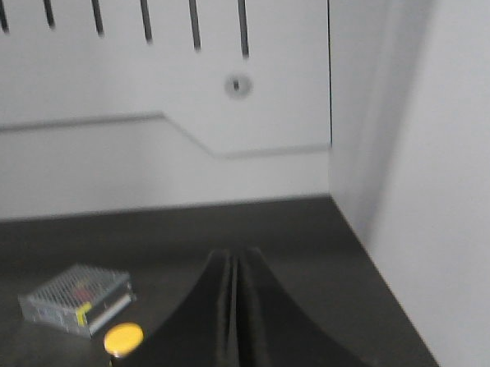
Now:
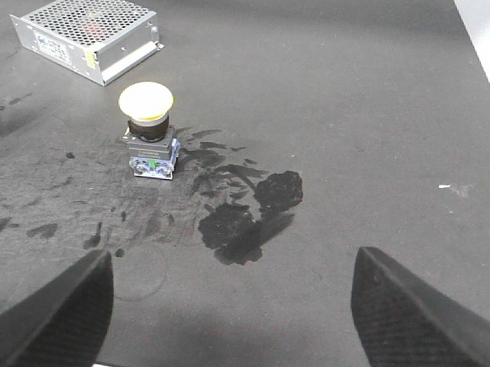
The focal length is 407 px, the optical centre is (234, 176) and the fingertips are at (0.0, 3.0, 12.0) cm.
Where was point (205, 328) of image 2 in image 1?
out of view
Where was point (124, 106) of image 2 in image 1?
[108, 348]
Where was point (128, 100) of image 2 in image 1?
[111, 342]
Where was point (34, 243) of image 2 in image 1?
out of view
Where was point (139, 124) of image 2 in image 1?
[118, 359]
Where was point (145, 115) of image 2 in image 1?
[122, 350]
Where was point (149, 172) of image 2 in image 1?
out of view
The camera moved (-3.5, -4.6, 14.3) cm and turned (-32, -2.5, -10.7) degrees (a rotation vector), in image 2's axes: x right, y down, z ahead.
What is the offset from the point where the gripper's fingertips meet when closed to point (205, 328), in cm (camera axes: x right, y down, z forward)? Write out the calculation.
Same point in image 1: out of view, so can't triangulate
Depth ≈ 26.4 cm
Right of the camera = (x - centre x) · depth / focal length = (205 - 234) · 26.4 / 407 = -1.9 cm
Down from the camera = (y - centre y) · depth / focal length = (328 - 176) · 26.4 / 407 = 9.9 cm
Offset = (right, down, depth) - fingertips = (-1.9, 9.9, 26.4) - (0.0, 3.0, 12.0) = (-1.9, 6.9, 14.4) cm
Between the fingers? no
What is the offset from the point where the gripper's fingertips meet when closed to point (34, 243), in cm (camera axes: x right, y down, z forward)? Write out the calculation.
Same point in image 1: out of view, so can't triangulate
Depth ≈ 30.0 cm
Right of the camera ≈ -14.5 cm
Down from the camera ≈ 4.9 cm
Offset = (right, down, depth) - fingertips = (-14.5, 4.9, 30.0) - (0.0, 3.0, 12.0) = (-14.5, 1.9, 18.0) cm
Between the fingers? no
